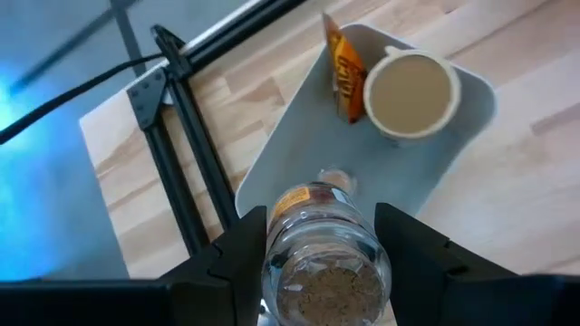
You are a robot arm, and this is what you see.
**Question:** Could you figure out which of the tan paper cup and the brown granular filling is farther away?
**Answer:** tan paper cup

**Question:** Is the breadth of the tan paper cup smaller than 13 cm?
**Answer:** Yep

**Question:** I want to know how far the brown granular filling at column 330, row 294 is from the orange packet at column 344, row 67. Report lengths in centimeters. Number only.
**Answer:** 17.7

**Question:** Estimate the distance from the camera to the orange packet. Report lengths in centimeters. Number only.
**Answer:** 21.6

